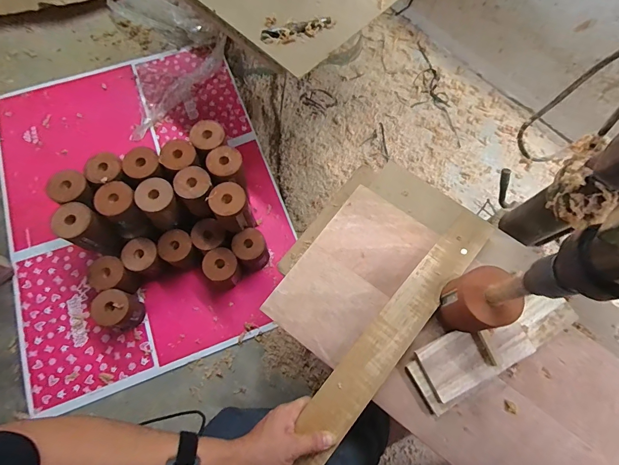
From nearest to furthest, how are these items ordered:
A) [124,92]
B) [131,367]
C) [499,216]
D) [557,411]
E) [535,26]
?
[557,411], [499,216], [131,367], [535,26], [124,92]

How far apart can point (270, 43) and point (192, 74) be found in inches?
19.12

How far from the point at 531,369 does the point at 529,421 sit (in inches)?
2.79

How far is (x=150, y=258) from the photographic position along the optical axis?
0.80 m

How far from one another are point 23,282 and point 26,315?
0.269ft

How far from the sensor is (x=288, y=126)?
1.01 meters

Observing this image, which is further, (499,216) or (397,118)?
(397,118)

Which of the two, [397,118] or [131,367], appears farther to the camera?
[397,118]

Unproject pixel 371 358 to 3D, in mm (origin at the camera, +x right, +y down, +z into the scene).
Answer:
(88, 178, 491)

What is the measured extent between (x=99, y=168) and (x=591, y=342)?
3.148 ft

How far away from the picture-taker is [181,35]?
1.09 m

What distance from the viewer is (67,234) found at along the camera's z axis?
703 mm

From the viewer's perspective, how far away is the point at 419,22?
1.16 meters

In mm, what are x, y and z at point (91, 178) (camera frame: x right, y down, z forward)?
(-465, -116, 738)

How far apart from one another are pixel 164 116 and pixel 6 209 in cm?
47.7

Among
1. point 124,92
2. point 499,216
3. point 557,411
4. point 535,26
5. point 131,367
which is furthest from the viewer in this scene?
point 124,92

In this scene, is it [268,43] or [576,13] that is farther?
[576,13]

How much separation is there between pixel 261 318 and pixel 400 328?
42.5 centimetres

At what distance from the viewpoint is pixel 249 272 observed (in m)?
0.88

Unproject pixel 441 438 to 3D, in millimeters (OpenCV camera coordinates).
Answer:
(180, 282, 476)

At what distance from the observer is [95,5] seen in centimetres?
110.8

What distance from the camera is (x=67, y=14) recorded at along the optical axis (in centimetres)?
109.5

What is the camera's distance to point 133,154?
29.71 inches
